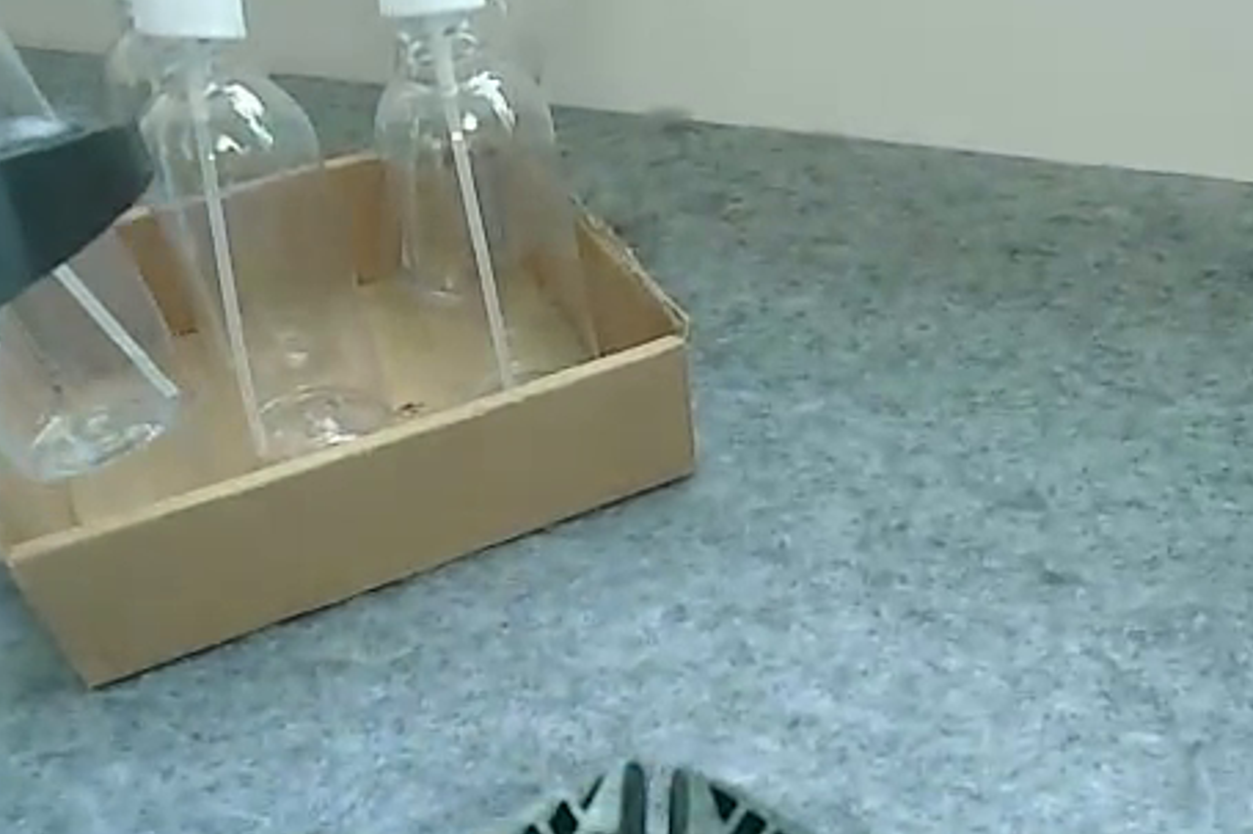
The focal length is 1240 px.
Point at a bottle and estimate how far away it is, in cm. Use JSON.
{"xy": [254, 224], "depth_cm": 29.1}
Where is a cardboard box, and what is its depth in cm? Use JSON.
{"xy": [158, 557], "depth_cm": 26.0}
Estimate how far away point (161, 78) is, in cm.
27.6
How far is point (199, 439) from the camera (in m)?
0.340
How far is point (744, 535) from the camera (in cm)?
29.9
